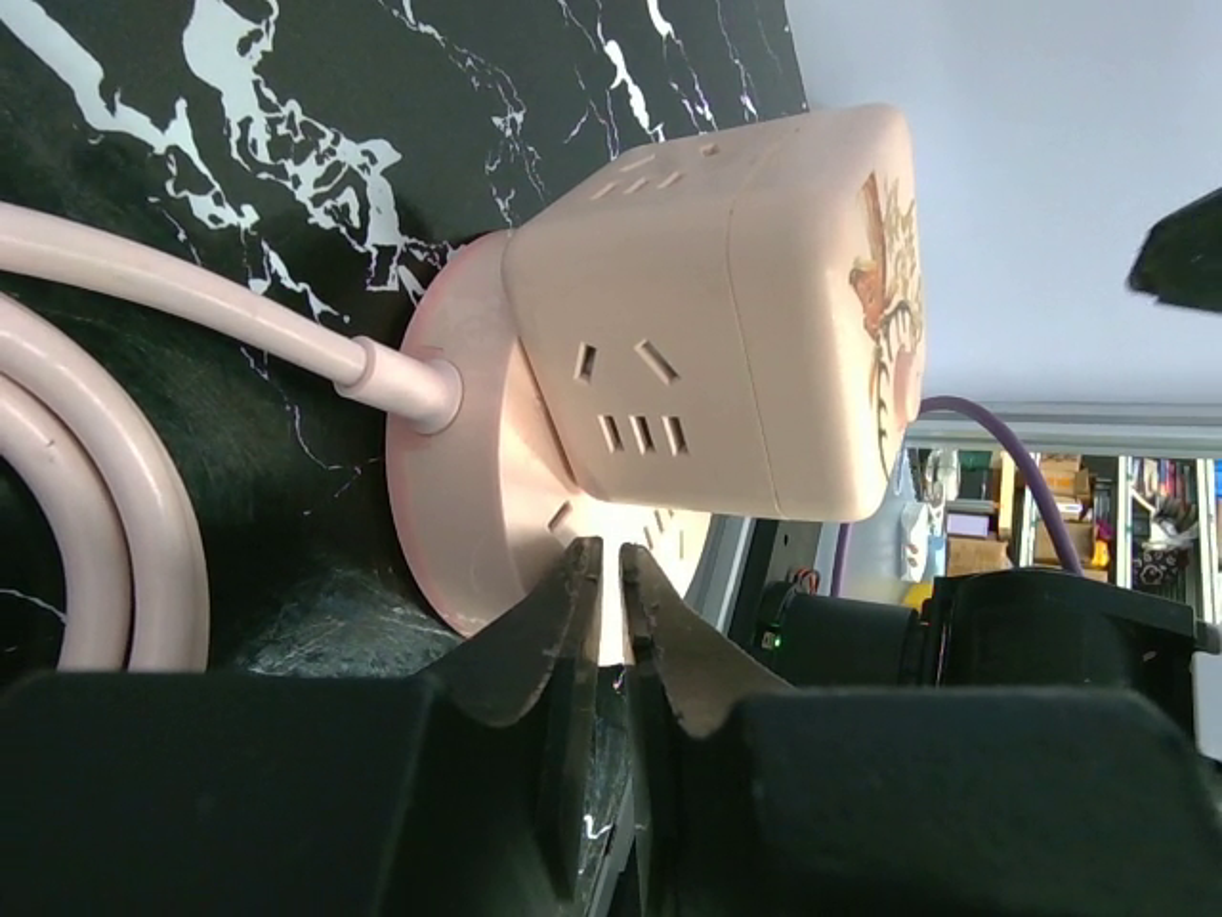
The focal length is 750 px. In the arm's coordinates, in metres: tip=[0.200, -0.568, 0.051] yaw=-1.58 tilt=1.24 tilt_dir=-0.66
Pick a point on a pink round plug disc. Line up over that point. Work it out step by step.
Pink round plug disc: at (485, 497)
Spot straight below the gripper: (466, 549)
Offset right in the picture: about -0.025 m, after correcting for the viewing angle (in raw pixels, the point is right of the landing spot)
Offset up in the picture: about 0.014 m
Picture right, in the arm's axes = (cos(yaw), sin(yaw)) = (cos(-1.58), sin(-1.58)) = (-0.009, -1.000)
Picture up, in the arm's axes = (-sin(yaw), cos(yaw)) = (1.000, -0.009)
Move = offset right * picture right + offset up * picture up = -0.025 * (-0.009, -1.000) + 0.014 * (1.000, -0.009) = (0.014, 0.025) m
Target = tip + move = (0.200, -0.568) + (0.014, 0.025) = (0.214, -0.543) m
Length of the move = sqrt(0.014^2 + 0.025^2) = 0.029 m
Already lined up (within 0.02 m)? 0.029 >= 0.02, so no
